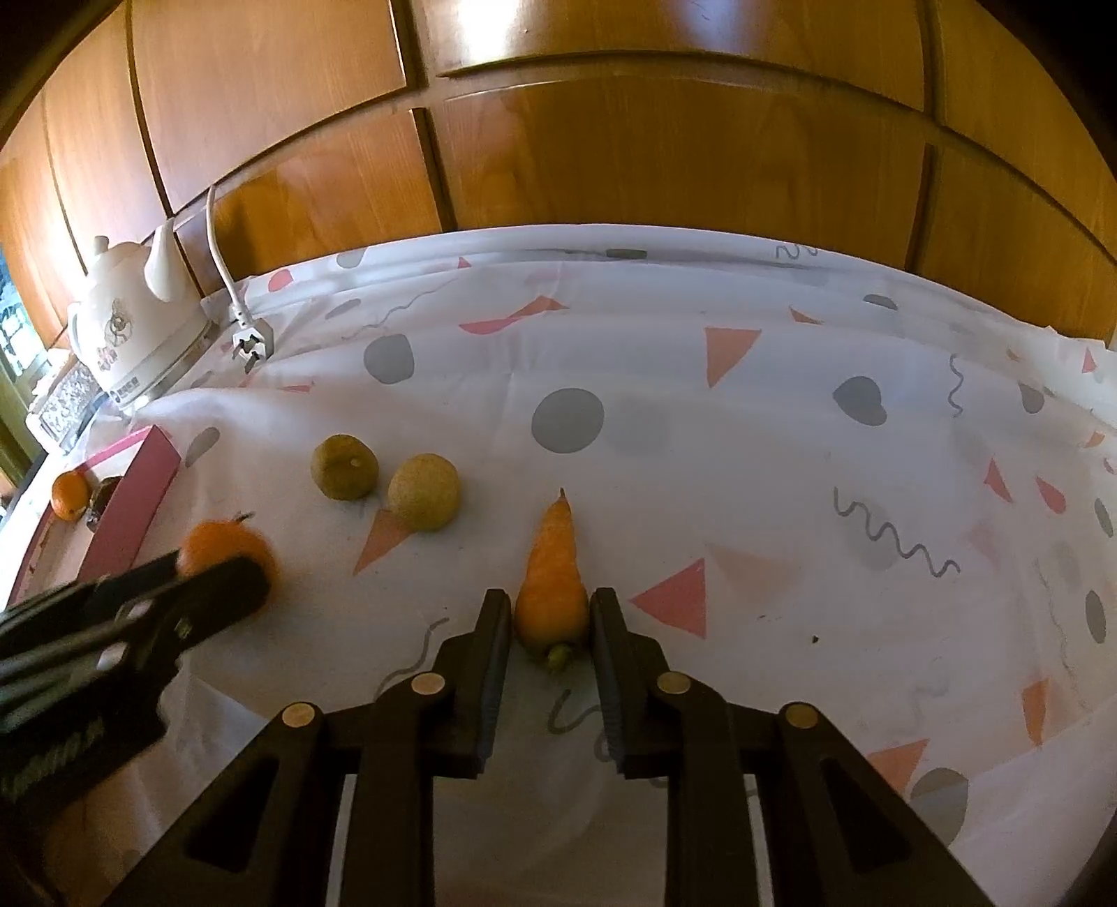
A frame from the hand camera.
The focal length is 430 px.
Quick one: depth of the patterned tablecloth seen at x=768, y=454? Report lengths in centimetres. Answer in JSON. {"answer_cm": 15.0}
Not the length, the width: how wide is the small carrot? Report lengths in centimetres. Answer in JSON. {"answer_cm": 1.7}
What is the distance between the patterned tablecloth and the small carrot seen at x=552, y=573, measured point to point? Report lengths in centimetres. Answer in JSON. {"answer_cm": 9.6}
